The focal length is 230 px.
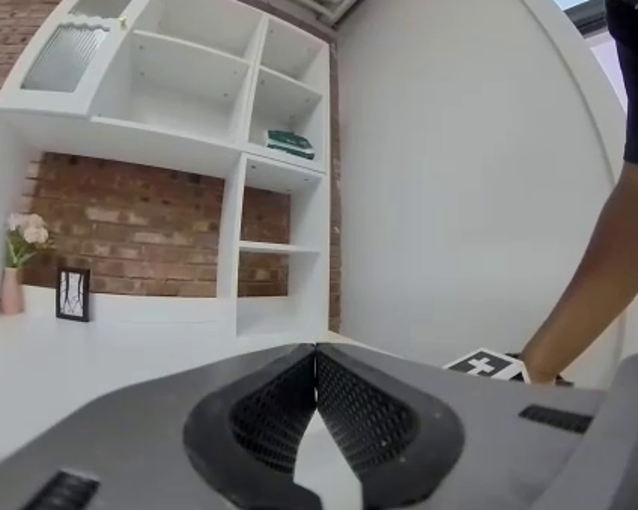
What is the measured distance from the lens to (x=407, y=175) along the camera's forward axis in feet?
2.837

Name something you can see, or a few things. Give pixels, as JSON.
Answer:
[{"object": "vase", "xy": [15, 273]}]

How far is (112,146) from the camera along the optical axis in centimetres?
48.5

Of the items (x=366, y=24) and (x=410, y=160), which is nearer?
(x=410, y=160)

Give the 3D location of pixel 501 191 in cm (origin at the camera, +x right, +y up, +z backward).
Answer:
(57.0, 18.1, -57.7)

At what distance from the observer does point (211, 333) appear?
0.619 metres

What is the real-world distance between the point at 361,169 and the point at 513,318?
0.888m

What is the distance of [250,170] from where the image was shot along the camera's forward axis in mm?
678

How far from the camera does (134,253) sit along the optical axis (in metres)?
0.673

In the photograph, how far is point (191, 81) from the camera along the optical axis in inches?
24.75

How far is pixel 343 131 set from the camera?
118.0cm

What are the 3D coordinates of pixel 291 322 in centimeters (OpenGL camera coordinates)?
(-9.4, -23.3, -76.8)

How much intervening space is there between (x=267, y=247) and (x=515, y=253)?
2.393ft

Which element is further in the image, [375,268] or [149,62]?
[375,268]

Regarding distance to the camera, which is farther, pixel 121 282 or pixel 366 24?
pixel 366 24

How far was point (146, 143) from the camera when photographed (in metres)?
0.497

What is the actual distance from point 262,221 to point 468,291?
0.827 metres

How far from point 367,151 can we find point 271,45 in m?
0.683
